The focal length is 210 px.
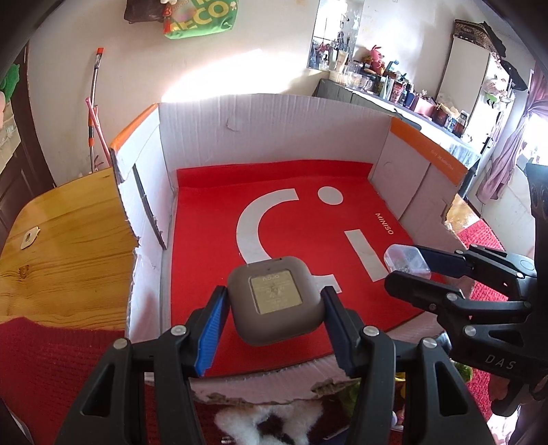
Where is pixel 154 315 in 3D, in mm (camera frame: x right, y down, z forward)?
(-78, 51, 115)

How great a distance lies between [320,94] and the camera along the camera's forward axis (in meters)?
1.047

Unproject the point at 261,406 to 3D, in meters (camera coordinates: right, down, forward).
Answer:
(-0.007, 0.098, 0.092)

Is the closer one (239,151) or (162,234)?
(162,234)

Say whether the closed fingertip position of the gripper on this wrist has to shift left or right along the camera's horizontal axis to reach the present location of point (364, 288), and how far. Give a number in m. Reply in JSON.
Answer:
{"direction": "right", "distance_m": 0.079}

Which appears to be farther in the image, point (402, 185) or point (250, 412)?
point (402, 185)

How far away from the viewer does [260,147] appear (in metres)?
0.223

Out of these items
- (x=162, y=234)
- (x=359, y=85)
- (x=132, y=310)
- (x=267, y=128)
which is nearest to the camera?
(x=132, y=310)

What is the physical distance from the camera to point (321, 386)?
85mm

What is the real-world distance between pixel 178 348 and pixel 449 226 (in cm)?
24.9

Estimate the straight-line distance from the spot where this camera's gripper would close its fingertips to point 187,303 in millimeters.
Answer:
70

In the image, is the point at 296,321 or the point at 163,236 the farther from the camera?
the point at 163,236

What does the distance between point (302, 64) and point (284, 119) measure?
3.631ft

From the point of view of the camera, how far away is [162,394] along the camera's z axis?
0.043m

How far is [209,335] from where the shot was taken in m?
0.081

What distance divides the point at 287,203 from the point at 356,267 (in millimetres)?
101

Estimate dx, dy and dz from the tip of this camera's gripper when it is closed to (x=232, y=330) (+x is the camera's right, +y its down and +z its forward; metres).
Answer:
(-0.029, 0.031, 0.005)

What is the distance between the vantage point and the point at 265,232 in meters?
0.200

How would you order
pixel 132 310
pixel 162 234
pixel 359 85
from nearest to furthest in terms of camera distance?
1. pixel 132 310
2. pixel 162 234
3. pixel 359 85

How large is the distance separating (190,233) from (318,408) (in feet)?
0.591

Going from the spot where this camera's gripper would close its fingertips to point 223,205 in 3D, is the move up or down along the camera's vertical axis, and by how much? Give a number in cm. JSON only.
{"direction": "up", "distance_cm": 6.8}

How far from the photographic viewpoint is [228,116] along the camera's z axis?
0.186m

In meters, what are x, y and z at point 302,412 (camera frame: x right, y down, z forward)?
(0.017, 0.107, 0.094)

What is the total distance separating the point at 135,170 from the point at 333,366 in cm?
17.8

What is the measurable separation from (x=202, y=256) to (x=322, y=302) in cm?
11.4

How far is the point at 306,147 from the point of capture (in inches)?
9.42

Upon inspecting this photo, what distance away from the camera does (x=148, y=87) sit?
798 mm
